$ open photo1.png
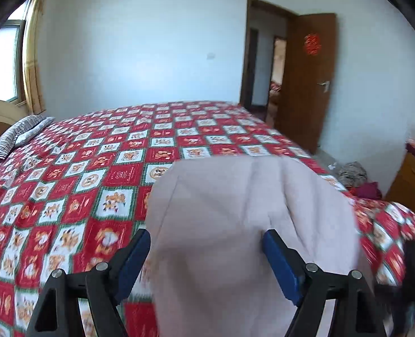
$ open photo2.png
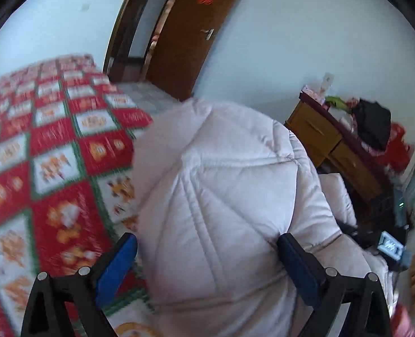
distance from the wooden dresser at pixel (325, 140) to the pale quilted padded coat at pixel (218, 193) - 94.7cm
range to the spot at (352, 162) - 71.6cm
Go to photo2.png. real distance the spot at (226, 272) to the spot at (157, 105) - 183.6cm
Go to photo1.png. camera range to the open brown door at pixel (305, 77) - 177.9cm
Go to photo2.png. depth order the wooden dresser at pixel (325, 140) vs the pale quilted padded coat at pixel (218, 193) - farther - The wooden dresser
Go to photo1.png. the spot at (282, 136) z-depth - 70.0cm
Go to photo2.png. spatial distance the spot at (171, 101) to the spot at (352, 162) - 185.1cm
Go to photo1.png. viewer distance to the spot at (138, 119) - 81.5cm
